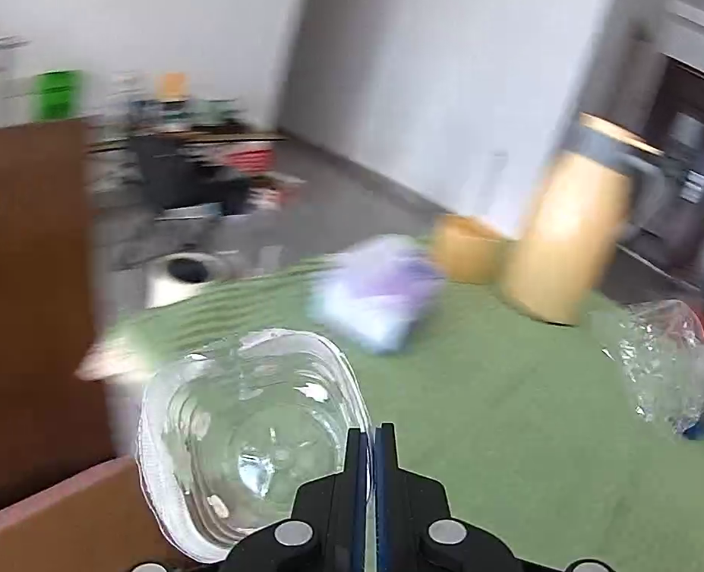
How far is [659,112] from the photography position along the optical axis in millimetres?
4144

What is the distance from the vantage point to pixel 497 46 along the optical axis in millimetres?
2841

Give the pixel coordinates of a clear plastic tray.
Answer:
(243, 444)

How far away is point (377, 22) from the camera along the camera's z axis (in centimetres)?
339.9

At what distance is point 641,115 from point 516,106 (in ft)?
8.607

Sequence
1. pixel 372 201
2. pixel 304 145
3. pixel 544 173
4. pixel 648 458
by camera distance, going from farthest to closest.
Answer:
pixel 304 145 → pixel 372 201 → pixel 544 173 → pixel 648 458

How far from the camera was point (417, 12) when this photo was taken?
3157mm

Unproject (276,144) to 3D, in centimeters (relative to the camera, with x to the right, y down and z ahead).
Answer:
(-68.5, -128.0, 407.8)

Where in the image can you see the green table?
(510, 421)

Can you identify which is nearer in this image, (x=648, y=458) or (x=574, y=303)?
(x=648, y=458)

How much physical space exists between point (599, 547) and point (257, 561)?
39.4cm

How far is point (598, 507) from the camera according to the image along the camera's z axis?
14.50 inches

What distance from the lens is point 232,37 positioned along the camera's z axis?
92.42 inches

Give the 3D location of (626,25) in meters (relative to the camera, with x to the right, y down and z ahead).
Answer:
(2.044, -2.031, 2.705)

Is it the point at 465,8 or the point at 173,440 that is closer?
the point at 173,440

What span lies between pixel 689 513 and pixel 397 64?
3616 mm

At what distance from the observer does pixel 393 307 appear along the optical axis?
1.560ft

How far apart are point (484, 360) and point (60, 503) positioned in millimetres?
464

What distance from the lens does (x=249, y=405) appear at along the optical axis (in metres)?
0.151
